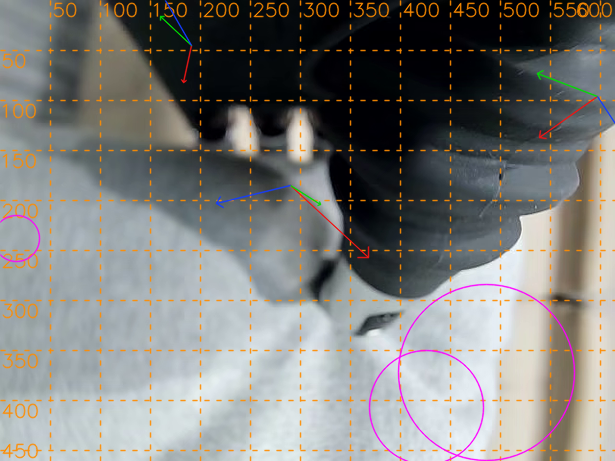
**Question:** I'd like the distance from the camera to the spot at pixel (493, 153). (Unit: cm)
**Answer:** 6.7 cm.

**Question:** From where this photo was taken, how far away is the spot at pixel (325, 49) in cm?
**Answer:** 7.3 cm.

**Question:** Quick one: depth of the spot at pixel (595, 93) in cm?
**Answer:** 6.3 cm.

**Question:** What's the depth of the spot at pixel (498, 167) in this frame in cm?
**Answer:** 6.9 cm.

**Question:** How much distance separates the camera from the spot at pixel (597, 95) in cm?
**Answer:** 6.3 cm.

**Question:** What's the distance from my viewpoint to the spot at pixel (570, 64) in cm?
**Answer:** 5.3 cm.

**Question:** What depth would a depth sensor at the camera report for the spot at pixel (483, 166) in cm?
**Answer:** 6.9 cm.

